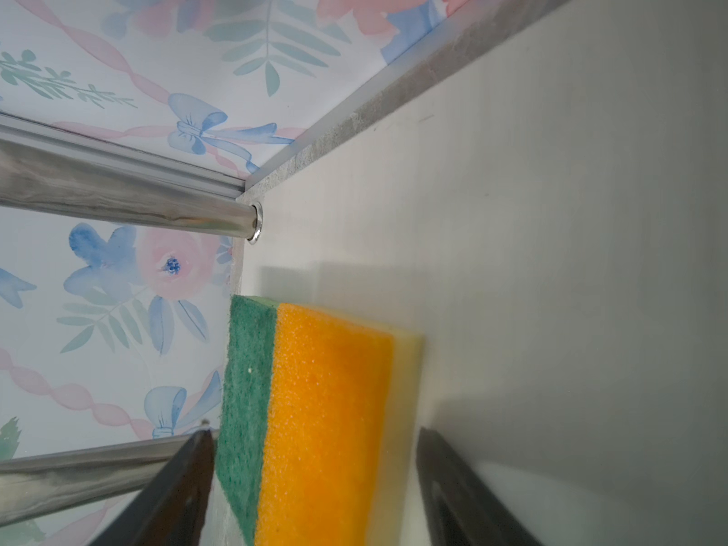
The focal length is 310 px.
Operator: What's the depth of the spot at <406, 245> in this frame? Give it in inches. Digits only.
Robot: 4.6
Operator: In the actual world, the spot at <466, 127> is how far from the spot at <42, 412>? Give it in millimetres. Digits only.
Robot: 561
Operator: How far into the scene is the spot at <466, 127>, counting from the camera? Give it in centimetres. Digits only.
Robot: 10.3
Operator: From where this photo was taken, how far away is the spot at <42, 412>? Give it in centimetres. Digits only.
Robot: 34.2
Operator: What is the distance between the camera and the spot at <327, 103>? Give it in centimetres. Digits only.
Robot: 30.4
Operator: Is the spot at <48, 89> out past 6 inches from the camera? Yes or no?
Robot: Yes
